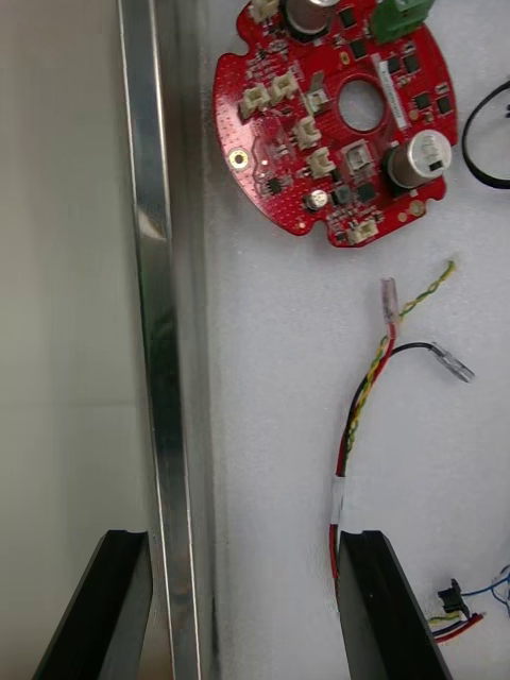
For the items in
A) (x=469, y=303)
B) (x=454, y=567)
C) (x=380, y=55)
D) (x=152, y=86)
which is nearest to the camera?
(x=152, y=86)

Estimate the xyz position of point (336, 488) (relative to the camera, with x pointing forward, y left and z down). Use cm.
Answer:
(18.2, -3.9, 6.4)

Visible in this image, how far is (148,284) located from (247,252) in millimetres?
44

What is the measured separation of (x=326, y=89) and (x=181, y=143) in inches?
2.11

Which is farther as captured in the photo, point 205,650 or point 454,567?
point 454,567

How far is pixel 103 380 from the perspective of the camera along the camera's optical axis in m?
0.17

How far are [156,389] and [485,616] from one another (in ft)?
0.64

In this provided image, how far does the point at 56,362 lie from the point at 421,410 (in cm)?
15.2

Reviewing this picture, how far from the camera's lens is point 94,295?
0.16 metres

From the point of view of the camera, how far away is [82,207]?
0.16 m

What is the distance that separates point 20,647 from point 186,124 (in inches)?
9.34

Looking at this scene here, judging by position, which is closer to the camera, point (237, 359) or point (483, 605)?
point (237, 359)

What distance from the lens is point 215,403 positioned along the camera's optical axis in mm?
171

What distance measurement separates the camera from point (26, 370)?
166 mm

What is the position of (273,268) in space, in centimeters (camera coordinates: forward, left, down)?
(16.2, -1.1, -2.8)

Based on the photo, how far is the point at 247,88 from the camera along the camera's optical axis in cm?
13.8

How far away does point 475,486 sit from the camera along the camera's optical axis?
0.19 meters

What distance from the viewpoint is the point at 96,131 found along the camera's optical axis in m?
0.15

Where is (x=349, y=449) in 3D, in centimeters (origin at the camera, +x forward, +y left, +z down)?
(17.4, -4.3, 4.6)

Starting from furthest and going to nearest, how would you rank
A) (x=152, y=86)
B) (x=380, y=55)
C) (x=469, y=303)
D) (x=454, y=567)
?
(x=454, y=567)
(x=469, y=303)
(x=380, y=55)
(x=152, y=86)

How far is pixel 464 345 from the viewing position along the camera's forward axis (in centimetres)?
17.5

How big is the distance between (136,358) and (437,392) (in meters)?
0.13
